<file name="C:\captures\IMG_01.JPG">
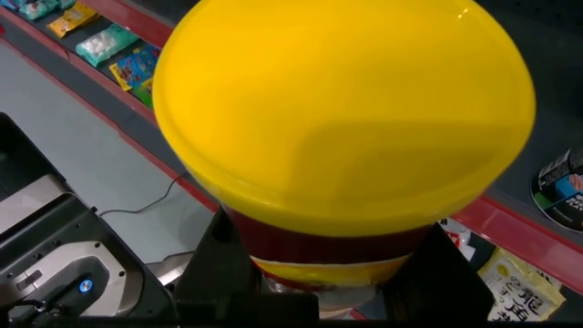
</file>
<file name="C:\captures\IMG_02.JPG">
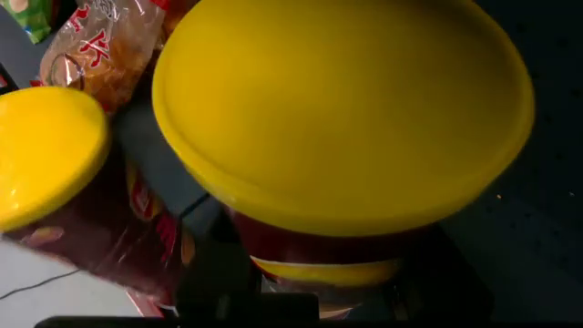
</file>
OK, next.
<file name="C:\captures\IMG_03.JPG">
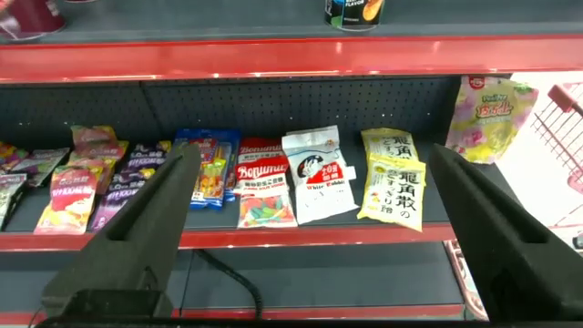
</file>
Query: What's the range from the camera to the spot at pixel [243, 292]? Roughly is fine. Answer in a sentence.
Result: The estimated depth of the spot at pixel [243, 292] from the camera is 94 cm.
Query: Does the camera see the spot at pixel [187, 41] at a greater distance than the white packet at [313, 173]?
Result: No.
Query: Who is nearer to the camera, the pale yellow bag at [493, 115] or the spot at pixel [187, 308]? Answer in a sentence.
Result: Of the pale yellow bag at [493, 115] and the spot at pixel [187, 308], the shallower in depth is the pale yellow bag at [493, 115].
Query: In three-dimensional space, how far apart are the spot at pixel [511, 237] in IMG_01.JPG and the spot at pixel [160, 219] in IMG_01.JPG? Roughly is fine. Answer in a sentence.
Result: The 3D distance between the spot at pixel [511, 237] in IMG_01.JPG and the spot at pixel [160, 219] in IMG_01.JPG comes to 123 cm.
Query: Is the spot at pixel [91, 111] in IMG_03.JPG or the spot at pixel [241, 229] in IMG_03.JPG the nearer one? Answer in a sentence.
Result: Of the spot at pixel [91, 111] in IMG_03.JPG and the spot at pixel [241, 229] in IMG_03.JPG, the shallower in depth is the spot at pixel [241, 229] in IMG_03.JPG.
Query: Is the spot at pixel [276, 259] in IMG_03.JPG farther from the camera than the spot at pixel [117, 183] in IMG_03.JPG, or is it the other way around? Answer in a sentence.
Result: Ranking the spot at pixel [276, 259] in IMG_03.JPG and the spot at pixel [117, 183] in IMG_03.JPG by depth, the farther comes out as the spot at pixel [276, 259] in IMG_03.JPG.
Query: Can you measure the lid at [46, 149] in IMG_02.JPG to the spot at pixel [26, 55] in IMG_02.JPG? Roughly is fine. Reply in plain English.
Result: Straight-line distance, the lid at [46, 149] in IMG_02.JPG to the spot at pixel [26, 55] in IMG_02.JPG: 55 cm.
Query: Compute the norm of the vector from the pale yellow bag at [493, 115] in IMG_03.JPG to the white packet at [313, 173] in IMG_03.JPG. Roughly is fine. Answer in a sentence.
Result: Measured in 3D, the distance from the pale yellow bag at [493, 115] in IMG_03.JPG to the white packet at [313, 173] in IMG_03.JPG is 44 cm.
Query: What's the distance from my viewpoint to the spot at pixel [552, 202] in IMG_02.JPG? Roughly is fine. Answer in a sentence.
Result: The spot at pixel [552, 202] in IMG_02.JPG appears at a camera distance of 26 cm.
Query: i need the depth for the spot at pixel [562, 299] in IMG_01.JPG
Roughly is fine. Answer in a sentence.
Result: From the lens, the spot at pixel [562, 299] in IMG_01.JPG is about 59 cm away.
